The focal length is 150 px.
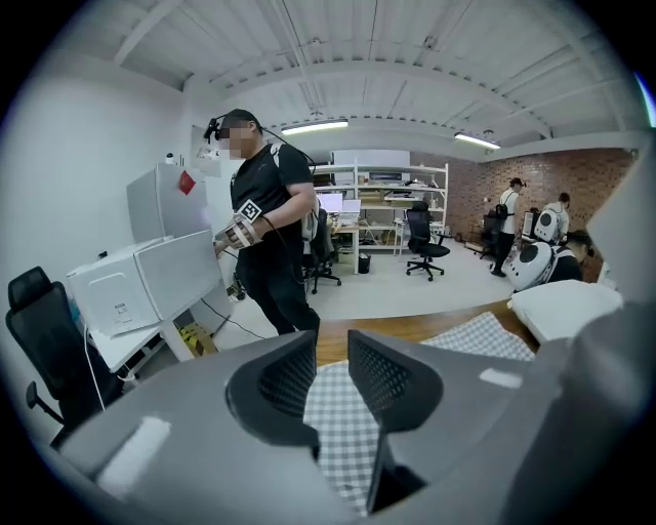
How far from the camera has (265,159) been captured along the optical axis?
60.2 cm

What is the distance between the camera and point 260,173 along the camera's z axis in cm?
60.4

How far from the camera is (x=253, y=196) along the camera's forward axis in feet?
2.068
